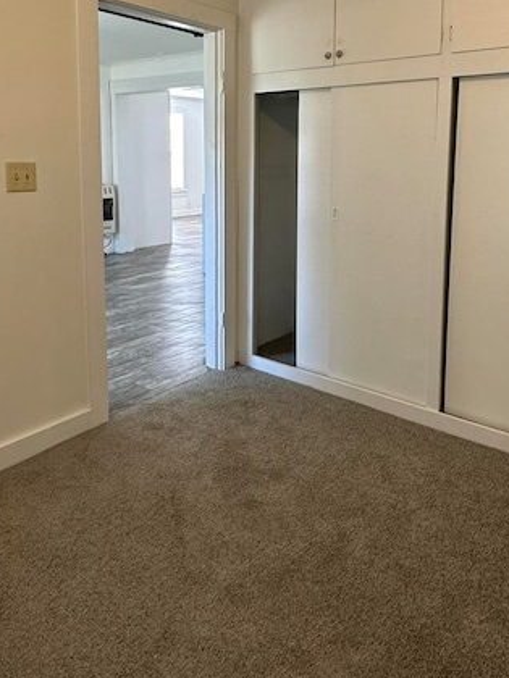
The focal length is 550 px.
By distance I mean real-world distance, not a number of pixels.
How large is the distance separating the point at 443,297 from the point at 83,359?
1.80 meters

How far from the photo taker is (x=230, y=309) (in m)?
3.54

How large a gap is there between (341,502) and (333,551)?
0.27 m

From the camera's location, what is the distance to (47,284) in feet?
8.56

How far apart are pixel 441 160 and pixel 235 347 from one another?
5.91 ft

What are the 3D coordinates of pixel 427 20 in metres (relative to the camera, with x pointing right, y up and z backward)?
(0.83, 1.52, -2.29)

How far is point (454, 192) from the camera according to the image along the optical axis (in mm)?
2523

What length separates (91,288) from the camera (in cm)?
277

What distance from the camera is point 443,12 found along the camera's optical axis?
2235mm

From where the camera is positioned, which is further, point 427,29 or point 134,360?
point 134,360

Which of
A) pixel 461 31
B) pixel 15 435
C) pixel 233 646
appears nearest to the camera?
pixel 233 646

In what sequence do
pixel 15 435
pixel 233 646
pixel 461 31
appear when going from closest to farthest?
pixel 233 646, pixel 461 31, pixel 15 435

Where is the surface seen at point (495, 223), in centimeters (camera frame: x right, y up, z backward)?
(113, 55, -243)

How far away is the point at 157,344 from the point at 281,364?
3.45 ft

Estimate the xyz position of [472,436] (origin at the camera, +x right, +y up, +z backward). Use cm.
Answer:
(106, -43, -276)

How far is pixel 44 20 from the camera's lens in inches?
87.3

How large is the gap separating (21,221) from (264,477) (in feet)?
4.99

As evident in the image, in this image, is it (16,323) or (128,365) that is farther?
(128,365)

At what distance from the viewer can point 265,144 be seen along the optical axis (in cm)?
338

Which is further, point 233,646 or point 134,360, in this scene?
point 134,360

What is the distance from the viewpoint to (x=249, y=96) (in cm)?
310

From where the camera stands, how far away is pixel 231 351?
12.0 ft

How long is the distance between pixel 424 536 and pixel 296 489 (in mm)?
531
